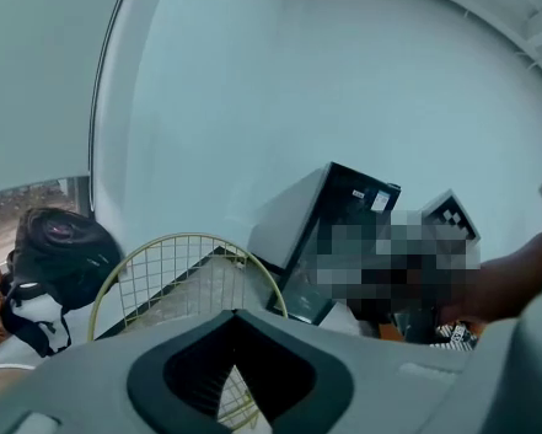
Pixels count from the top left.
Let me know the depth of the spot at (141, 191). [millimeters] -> That's 573 mm.
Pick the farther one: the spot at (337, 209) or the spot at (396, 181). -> My answer is the spot at (396, 181).
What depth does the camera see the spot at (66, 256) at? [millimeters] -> It's about 326 mm away.
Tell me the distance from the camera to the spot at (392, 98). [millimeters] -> The depth is 1070 mm.
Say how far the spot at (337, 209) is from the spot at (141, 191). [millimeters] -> Straight line: 908 mm.
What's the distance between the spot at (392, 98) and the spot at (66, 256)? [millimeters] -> I get 1839 mm.
